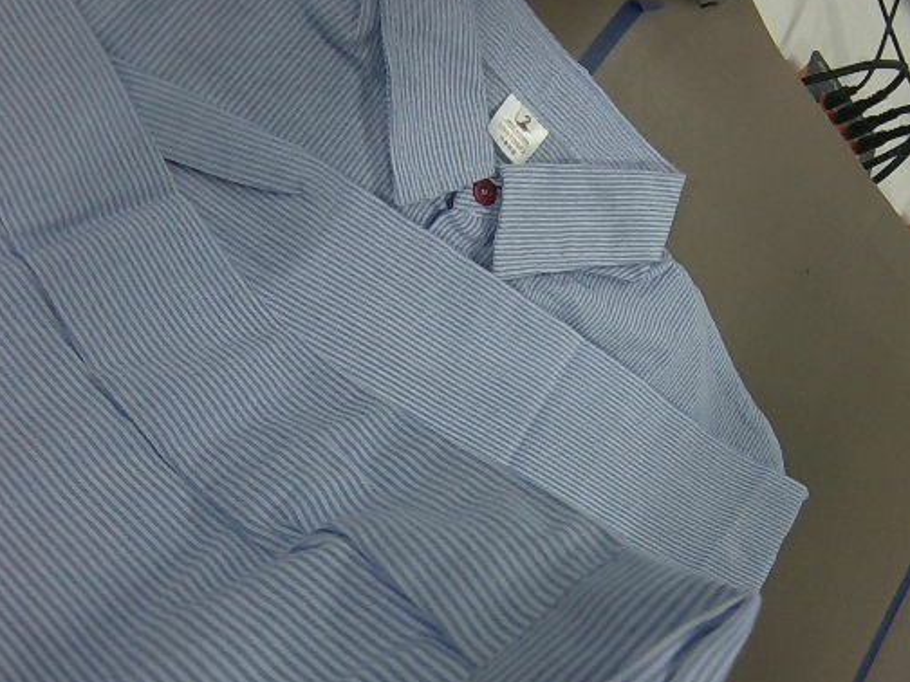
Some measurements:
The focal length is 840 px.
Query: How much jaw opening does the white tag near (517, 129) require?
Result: To grasp the white tag near (517, 129), the gripper must open about 25 millimeters.
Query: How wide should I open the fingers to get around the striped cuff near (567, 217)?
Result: For the striped cuff near (567, 217), the width is 47 millimeters.
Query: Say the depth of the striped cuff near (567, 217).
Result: The picture puts the striped cuff near (567, 217) at a depth of 399 millimeters.
